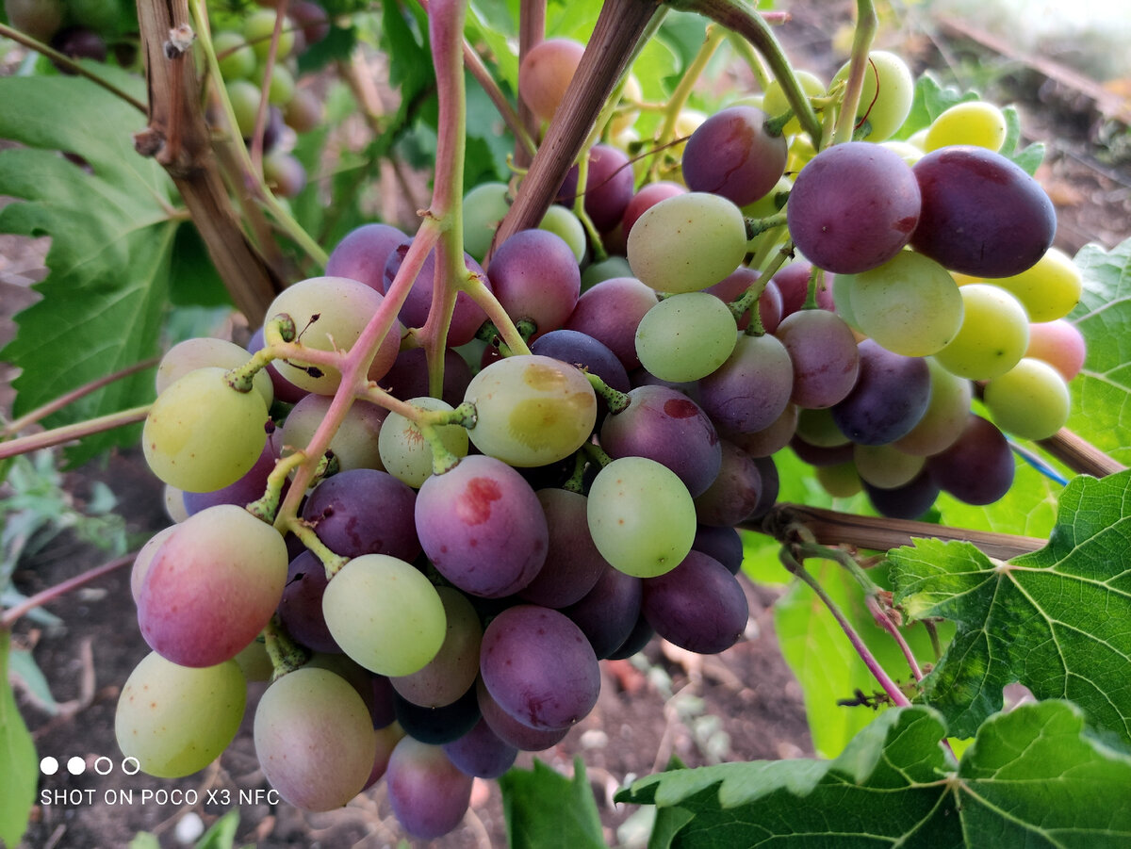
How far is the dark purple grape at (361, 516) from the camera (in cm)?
15.0
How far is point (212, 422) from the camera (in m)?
0.14
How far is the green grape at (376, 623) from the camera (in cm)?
13.8
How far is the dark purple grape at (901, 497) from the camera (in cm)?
24.1
